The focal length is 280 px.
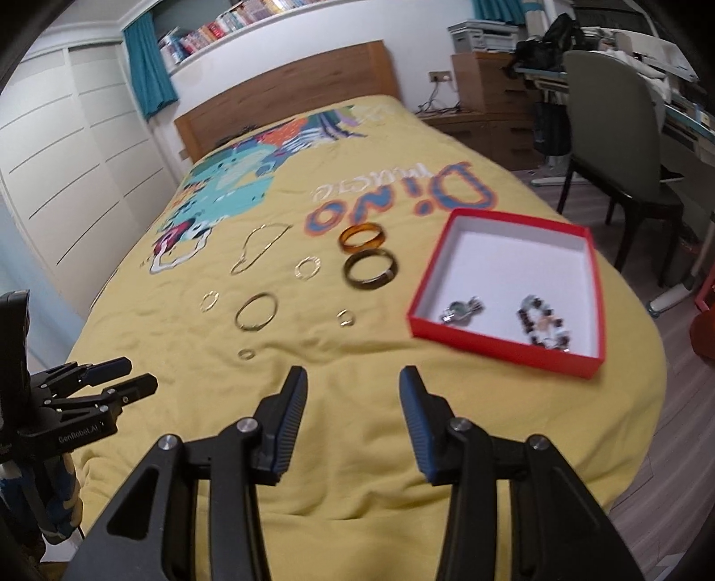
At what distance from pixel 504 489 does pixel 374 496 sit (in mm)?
106

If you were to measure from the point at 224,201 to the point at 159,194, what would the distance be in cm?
135.0

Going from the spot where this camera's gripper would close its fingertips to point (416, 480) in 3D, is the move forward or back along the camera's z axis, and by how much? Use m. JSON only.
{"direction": "forward", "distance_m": 0.039}

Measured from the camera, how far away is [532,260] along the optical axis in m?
0.30

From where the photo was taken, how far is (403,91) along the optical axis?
146.1 cm

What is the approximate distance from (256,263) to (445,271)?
0.31m

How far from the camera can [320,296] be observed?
1.181 feet

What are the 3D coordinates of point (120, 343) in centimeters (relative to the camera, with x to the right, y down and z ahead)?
(-50.9, 9.2, 43.4)

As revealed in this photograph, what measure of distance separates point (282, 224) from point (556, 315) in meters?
0.50

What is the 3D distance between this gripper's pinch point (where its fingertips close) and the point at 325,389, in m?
0.14

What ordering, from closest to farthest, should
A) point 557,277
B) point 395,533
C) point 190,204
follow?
point 395,533, point 557,277, point 190,204

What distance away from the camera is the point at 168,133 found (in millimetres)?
1481

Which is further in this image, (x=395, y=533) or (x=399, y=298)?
(x=399, y=298)

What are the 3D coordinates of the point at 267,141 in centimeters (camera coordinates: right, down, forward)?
(-47.3, -87.1, 126.9)

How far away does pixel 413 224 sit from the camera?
1.371 feet

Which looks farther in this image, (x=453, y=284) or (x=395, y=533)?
(x=453, y=284)

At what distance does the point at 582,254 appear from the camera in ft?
0.90

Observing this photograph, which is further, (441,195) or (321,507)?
(441,195)

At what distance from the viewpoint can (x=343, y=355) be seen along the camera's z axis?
294 mm

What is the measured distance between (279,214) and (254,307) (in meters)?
0.28

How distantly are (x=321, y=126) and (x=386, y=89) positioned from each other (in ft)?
2.18

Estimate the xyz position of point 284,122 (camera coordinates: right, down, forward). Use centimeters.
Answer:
(-40.3, -103.6, 131.6)

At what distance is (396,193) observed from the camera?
1.609 feet

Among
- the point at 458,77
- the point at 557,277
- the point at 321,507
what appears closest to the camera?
the point at 321,507

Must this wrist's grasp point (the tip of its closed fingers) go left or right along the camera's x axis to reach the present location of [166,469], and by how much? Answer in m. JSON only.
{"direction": "left", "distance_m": 0.052}

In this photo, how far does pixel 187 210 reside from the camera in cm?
90.5

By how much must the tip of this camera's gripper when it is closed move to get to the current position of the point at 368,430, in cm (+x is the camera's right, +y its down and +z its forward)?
(1.2, 7.4, 8.8)
